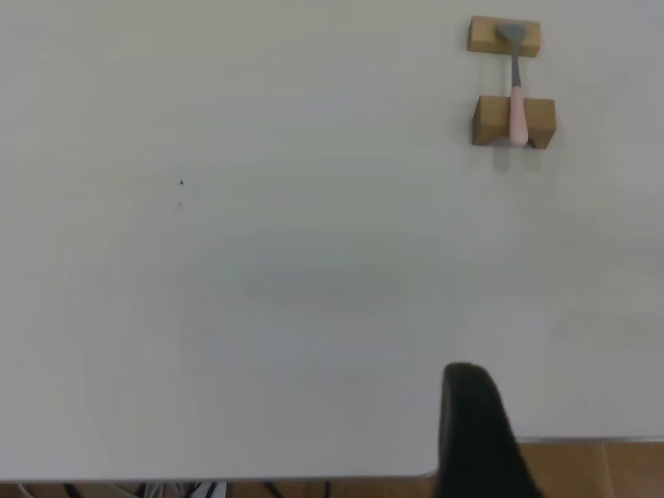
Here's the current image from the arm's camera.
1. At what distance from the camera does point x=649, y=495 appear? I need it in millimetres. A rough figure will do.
1197
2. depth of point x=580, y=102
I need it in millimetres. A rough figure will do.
578
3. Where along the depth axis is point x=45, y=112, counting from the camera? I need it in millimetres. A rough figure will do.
578
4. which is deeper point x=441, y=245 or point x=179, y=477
point x=441, y=245
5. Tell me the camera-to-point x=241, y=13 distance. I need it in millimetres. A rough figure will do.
627
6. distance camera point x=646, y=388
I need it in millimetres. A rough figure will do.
468
